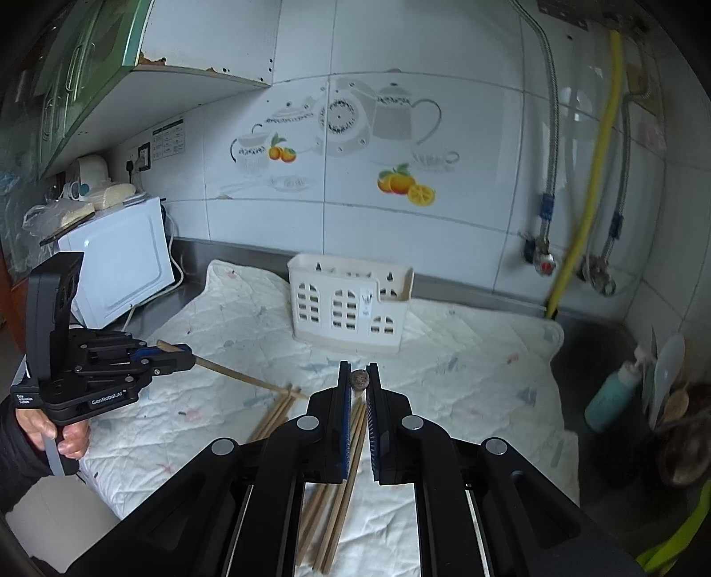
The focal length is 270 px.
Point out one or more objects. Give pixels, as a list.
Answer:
- wooden chopstick (231, 372)

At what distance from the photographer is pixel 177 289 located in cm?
65.1

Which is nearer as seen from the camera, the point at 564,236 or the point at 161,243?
the point at 564,236

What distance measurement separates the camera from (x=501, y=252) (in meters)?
0.419

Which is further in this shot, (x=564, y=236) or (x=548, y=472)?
(x=564, y=236)

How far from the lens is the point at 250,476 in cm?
6.3

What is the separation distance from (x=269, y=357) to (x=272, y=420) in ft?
0.440

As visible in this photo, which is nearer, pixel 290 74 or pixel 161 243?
pixel 290 74

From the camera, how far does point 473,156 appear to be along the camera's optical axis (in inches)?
14.27

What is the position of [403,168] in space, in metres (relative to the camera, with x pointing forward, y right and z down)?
(0.412, 0.080, -0.222)

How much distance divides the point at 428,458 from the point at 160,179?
0.890 metres

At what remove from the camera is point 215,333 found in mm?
477

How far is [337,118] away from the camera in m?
0.400

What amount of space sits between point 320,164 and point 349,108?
0.386 ft

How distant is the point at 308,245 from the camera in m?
0.541

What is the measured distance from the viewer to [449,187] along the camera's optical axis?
0.401 meters

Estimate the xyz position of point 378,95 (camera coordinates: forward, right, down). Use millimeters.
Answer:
(360, 40, -344)

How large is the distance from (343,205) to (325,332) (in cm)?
23.0
